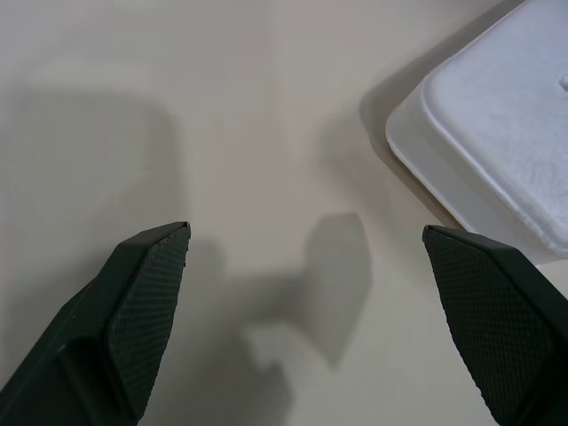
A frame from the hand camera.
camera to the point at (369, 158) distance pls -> 14.5 centimeters.
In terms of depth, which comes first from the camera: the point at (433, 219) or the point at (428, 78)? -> The point at (428, 78).
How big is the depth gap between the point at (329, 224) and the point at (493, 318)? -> 6.2 centimeters.
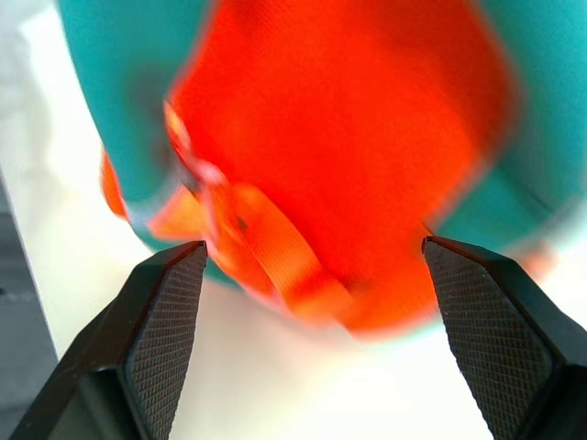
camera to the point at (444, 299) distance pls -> 9.5 centimeters.
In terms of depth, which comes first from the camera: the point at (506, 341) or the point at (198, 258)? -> The point at (506, 341).
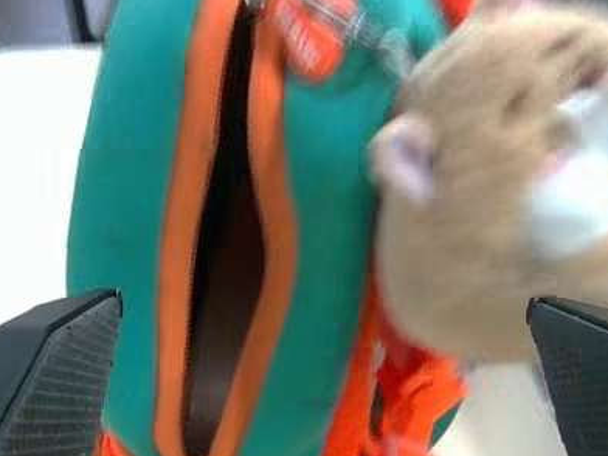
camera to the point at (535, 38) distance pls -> 12.9 centimeters.
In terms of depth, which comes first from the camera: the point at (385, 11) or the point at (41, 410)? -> The point at (41, 410).
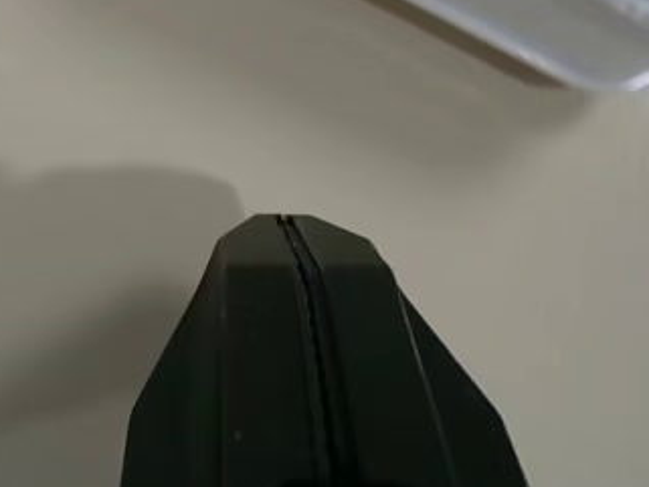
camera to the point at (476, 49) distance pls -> 13.0 centimeters.
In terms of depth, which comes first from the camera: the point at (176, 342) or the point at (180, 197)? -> The point at (176, 342).
